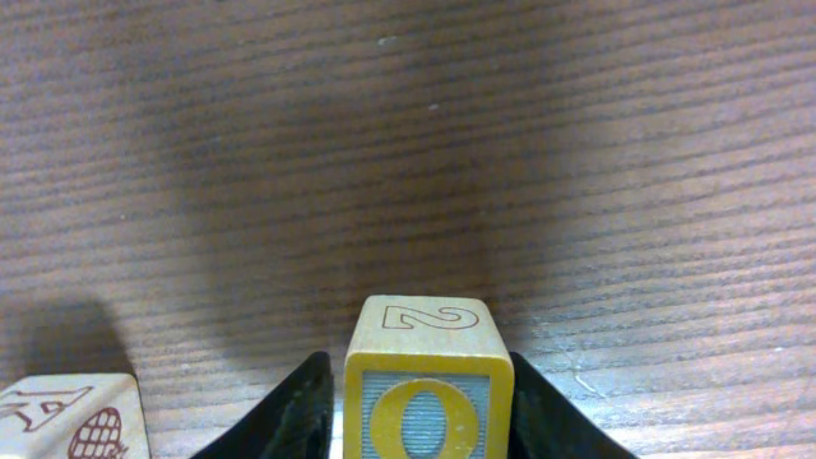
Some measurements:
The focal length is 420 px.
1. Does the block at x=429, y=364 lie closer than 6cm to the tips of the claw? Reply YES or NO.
YES.
